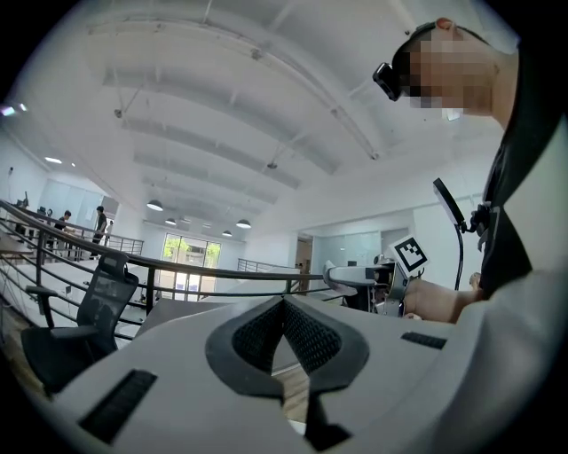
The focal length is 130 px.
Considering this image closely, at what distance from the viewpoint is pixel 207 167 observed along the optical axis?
12.748ft

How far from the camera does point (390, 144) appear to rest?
210.5cm

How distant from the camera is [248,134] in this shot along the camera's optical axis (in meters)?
2.72

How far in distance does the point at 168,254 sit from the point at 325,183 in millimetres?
8010

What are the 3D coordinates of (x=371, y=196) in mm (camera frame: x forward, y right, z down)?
(2580, 1891, -713)

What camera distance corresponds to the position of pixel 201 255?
21.125 feet

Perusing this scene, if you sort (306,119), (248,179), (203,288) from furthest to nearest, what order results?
(203,288) > (248,179) > (306,119)

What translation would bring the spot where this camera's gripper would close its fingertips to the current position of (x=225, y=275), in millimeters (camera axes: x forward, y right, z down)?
(1047, -550, 377)

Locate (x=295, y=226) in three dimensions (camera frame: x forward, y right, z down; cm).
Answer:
(433.0, 35.2, -8.3)

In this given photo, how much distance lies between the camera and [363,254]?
168.52 inches

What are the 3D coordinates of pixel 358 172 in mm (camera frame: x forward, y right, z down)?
(2886, 1818, -1383)

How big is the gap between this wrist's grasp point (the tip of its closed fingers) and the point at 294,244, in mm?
4929

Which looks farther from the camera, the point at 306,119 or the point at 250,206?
the point at 250,206

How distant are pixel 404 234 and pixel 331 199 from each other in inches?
105.76

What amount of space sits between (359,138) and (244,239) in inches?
275.66

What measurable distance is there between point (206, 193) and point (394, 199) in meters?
6.58

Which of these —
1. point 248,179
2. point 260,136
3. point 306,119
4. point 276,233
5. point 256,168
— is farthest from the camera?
point 276,233

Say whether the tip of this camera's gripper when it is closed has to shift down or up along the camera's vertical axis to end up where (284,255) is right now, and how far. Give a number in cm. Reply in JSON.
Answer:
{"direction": "down", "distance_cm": 94.2}

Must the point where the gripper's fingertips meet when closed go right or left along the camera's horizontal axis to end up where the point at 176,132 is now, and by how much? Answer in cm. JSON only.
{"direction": "left", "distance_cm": 280.2}

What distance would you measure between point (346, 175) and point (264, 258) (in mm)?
4583

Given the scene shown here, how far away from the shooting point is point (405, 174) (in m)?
2.04

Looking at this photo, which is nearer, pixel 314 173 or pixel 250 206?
pixel 314 173

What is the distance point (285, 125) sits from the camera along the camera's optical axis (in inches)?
92.79

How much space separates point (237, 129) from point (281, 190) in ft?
9.08

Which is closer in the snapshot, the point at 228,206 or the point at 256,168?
the point at 256,168

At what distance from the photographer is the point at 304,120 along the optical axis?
2181 mm

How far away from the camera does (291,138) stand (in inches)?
103.20
